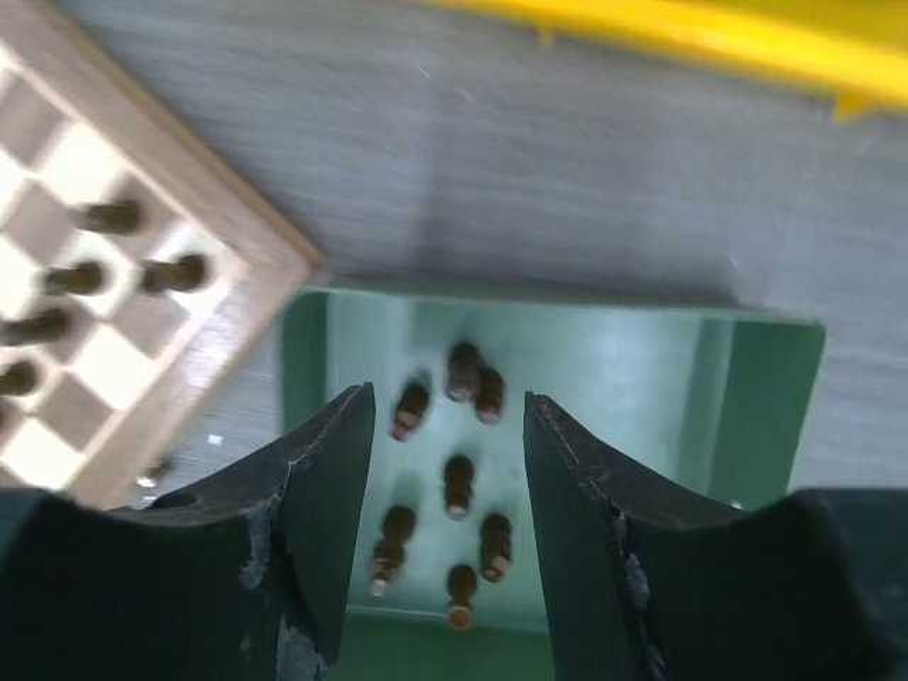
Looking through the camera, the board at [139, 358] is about 24.7 cm away.
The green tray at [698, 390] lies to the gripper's right.
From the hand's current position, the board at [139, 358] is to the left.
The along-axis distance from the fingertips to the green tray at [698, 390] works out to 6.7 cm.
